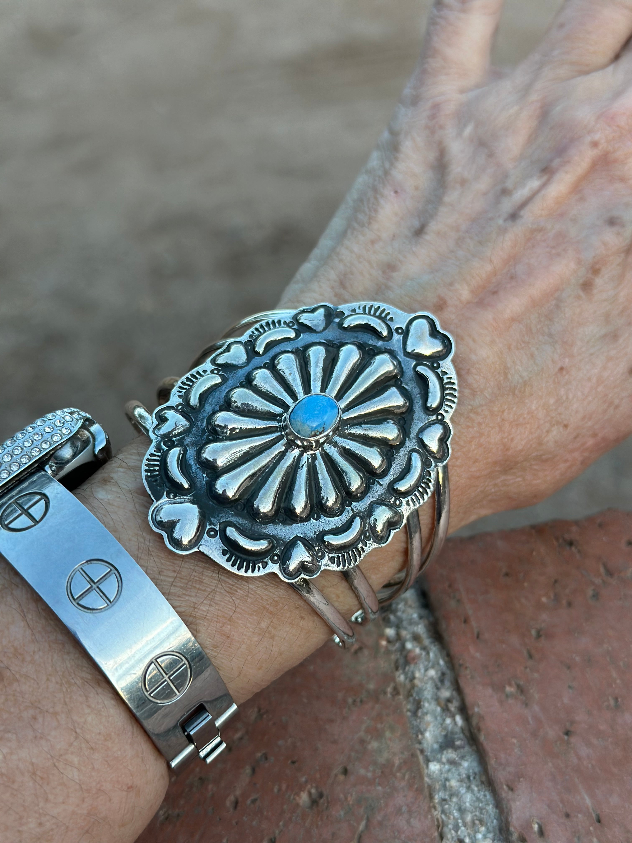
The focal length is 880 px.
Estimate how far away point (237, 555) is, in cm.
17.9
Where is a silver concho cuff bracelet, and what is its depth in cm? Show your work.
Position in the image: (306, 448)
Opposite edges: (152, 524), (452, 373)
Apparent size = sqrt((452 - 152)^2 + (524 - 373)^2) = 336 px
True size: about 7.3 cm
Distance from the camera = focal length * true size / apparent size = 880 * 7.3 / 336 = 19.1 cm
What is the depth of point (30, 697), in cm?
16.4
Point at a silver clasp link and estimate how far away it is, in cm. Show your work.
Position in the image: (201, 738)
Opposite edges: (175, 773), (232, 703)
Apparent size = sqrt((232 - 175)^2 + (773 - 703)^2) = 90 px
True size: about 1.8 cm
Distance from the camera = focal length * true size / apparent size = 880 * 1.8 / 90 = 17.6 cm
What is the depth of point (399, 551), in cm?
20.0
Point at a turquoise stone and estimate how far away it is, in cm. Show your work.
Position in the image: (313, 415)
Opposite edges: (290, 427), (337, 404)
Apparent size = sqrt((337 - 290)^2 + (427 - 404)^2) = 52 px
True size: about 1.1 cm
Distance from the camera = focal length * true size / apparent size = 880 * 1.1 / 52 = 18.6 cm
